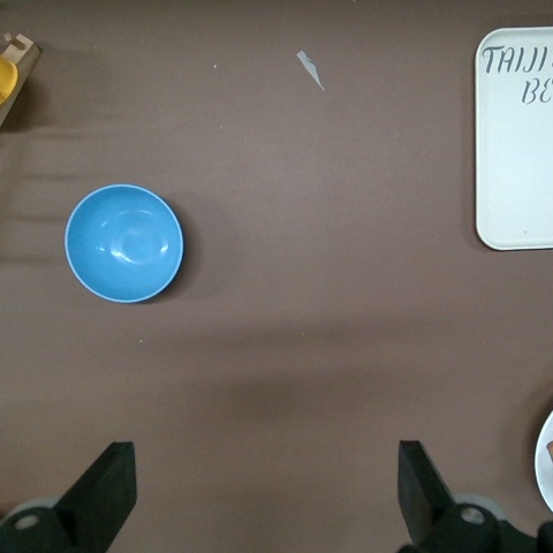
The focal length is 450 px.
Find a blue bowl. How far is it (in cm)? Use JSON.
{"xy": [122, 233], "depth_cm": 54.0}
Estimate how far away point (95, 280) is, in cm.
51.9
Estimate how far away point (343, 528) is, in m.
0.589
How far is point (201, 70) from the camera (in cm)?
53.8
